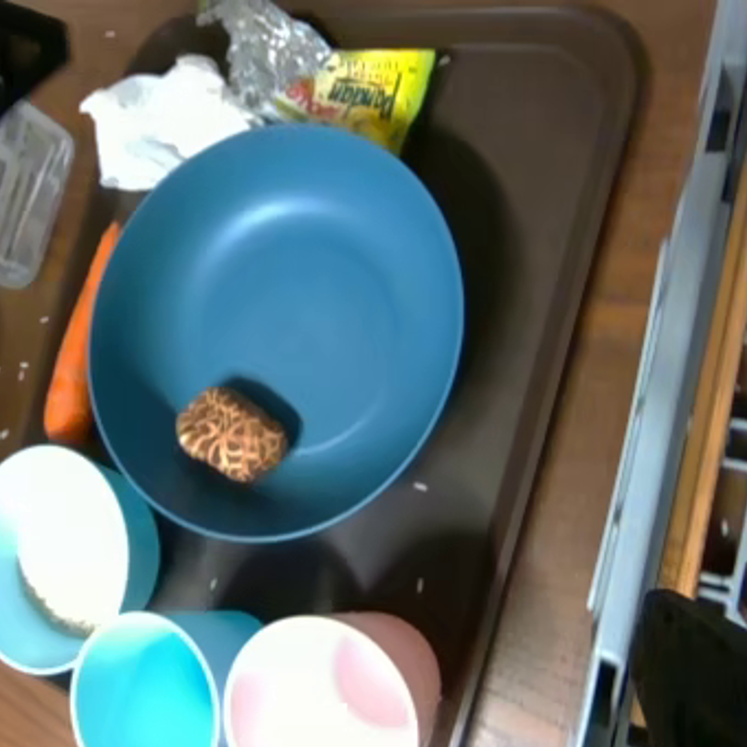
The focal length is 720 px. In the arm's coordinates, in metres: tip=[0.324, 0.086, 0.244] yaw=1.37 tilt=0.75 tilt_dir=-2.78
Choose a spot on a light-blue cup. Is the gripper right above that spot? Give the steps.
Light-blue cup: at (157, 660)
Going straight down, the gripper lands at: (527, 564)
Offset right in the picture ≈ -0.163 m
Offset up in the picture ≈ -0.046 m
Picture right, in the arm's axes = (cos(yaw), sin(yaw)) = (cos(1.37), sin(1.37)) = (0.199, 0.980)
Picture up, in the arm's axes = (-sin(yaw), cos(yaw)) = (-0.980, 0.199)
Move = offset right × picture right + offset up × picture up = -0.163 × (0.199, 0.980) + (-0.046) × (-0.980, 0.199) = (0.013, -0.169) m
Goal = tip + move = (0.324, 0.086) + (0.013, -0.169) = (0.337, -0.083) m
Length of the move = √(0.013² + (-0.169)²) = 0.169 m
Lined up (within 0.02 m)? 0.169 ≥ 0.02, so no
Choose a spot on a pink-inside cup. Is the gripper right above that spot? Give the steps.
Pink-inside cup: at (332, 677)
Going straight down, the gripper lands at: (527, 564)
Offset right in the picture ≈ -0.061 m
Offset up in the picture ≈ -0.040 m
Picture right, in the arm's axes = (cos(yaw), sin(yaw)) = (cos(1.37), sin(1.37)) = (0.199, 0.980)
Picture up, in the arm's axes = (-sin(yaw), cos(yaw)) = (-0.980, 0.199)
Move = offset right × picture right + offset up × picture up = -0.061 × (0.199, 0.980) + (-0.040) × (-0.980, 0.199) = (0.027, -0.068) m
Goal = tip + move = (0.324, 0.086) + (0.027, -0.068) = (0.351, 0.018) m
Length of the move = √(0.027² + (-0.068)²) = 0.073 m
Lined up (within 0.02 m)? 0.073 ≥ 0.02, so no
